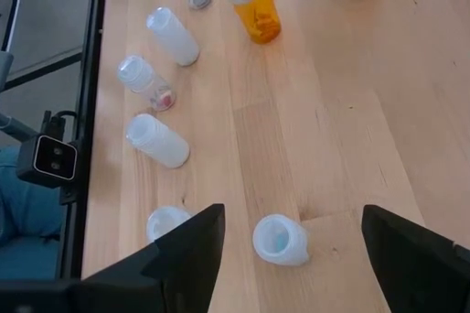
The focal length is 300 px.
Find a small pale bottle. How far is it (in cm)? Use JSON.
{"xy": [176, 40], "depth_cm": 32.8}
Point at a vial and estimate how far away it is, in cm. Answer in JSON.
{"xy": [139, 78], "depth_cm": 30.1}
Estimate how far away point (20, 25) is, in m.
2.22
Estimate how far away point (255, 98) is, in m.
0.32
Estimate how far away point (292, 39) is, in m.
0.33
